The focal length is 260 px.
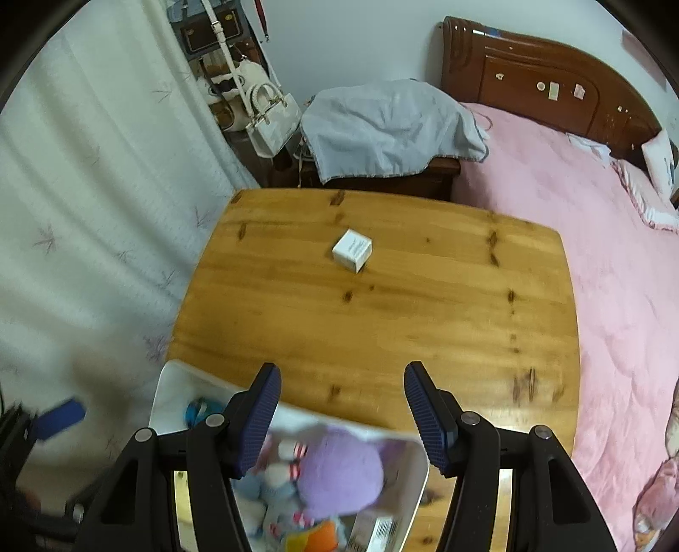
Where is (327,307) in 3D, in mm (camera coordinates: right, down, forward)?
(-15, 29, 362)

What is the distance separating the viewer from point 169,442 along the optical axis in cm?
6.4

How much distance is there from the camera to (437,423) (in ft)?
0.249

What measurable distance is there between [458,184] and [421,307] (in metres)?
0.578

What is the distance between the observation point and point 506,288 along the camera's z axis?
13.49 inches

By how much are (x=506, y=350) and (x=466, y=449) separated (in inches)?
12.14

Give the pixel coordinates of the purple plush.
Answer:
[339, 466]

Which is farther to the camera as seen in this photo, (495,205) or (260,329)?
(495,205)

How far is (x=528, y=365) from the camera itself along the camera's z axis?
285 mm

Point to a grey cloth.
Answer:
(382, 123)

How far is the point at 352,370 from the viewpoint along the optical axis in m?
0.322

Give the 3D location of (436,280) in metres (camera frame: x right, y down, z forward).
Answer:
(0.143, -0.010, 0.363)

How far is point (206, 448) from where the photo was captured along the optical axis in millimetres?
61

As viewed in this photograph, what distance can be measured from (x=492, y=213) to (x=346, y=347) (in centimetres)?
35.5

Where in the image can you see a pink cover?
(594,276)

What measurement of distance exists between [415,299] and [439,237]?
0.393 feet

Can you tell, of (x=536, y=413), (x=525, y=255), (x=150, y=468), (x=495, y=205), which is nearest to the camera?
(x=150, y=468)

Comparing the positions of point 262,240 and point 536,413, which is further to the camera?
point 262,240

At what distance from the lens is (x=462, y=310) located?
1.106 feet

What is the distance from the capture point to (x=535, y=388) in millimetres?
269
